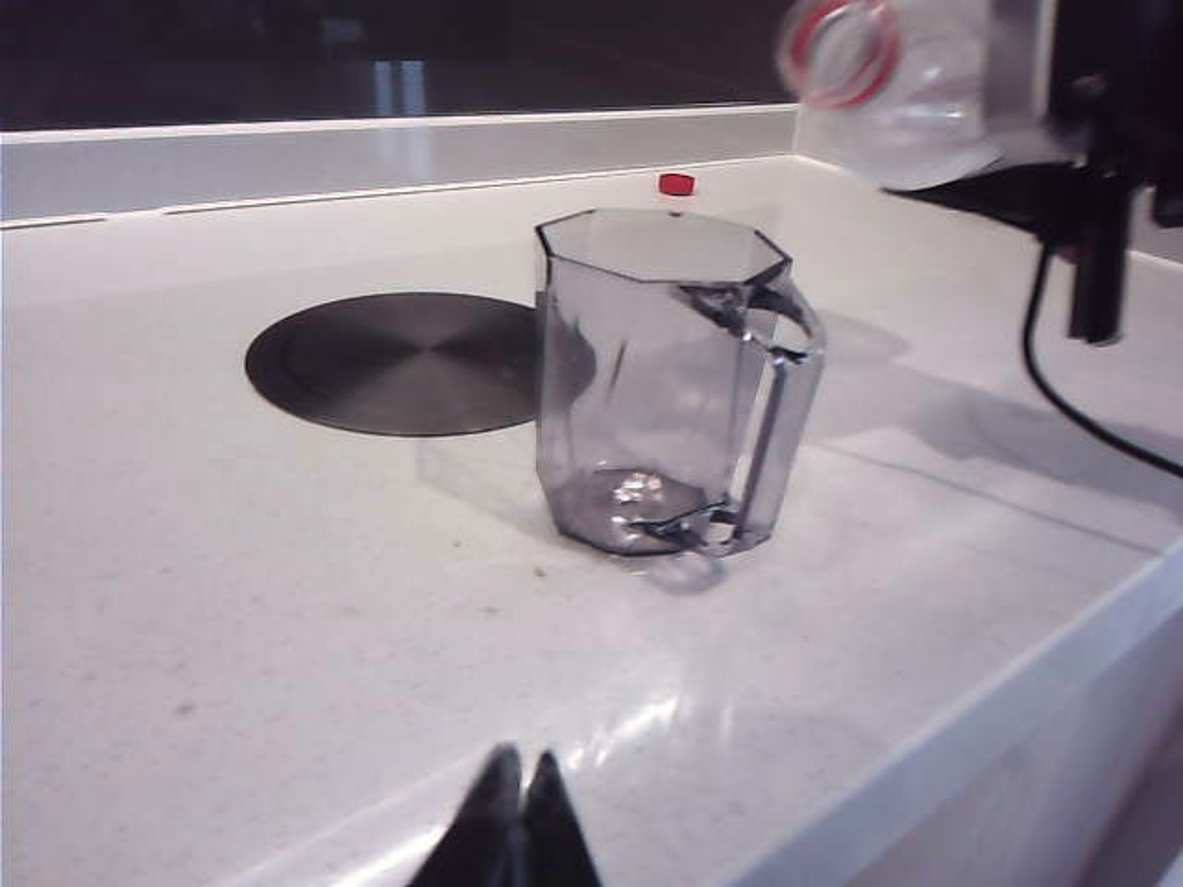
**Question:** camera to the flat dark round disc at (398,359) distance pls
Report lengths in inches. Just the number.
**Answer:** 16.1

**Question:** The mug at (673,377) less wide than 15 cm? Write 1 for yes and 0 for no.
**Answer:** 1

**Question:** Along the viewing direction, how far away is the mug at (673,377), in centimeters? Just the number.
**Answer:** 25.1

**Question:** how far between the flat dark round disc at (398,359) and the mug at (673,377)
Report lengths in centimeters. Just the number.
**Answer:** 20.2

